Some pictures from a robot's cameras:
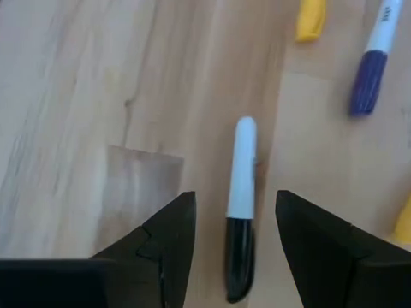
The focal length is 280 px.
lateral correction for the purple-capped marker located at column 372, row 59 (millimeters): right by 74
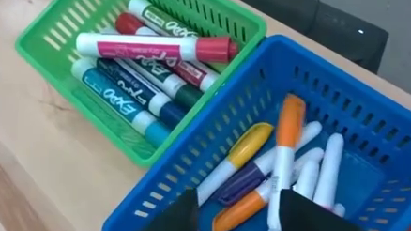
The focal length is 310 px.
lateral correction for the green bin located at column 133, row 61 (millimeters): left by 70
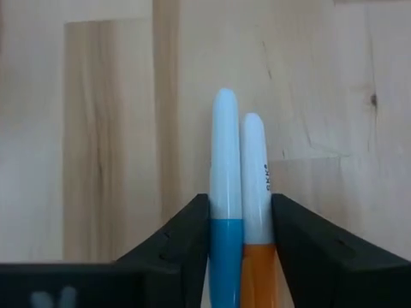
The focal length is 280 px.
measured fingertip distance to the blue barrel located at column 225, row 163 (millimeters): 19
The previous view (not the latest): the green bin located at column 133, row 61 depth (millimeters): 237
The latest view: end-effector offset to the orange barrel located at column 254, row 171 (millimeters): right by 5 / up by 14 / back by 2
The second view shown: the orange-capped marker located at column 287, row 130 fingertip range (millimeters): 98
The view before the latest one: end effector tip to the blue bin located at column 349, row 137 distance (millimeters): 117
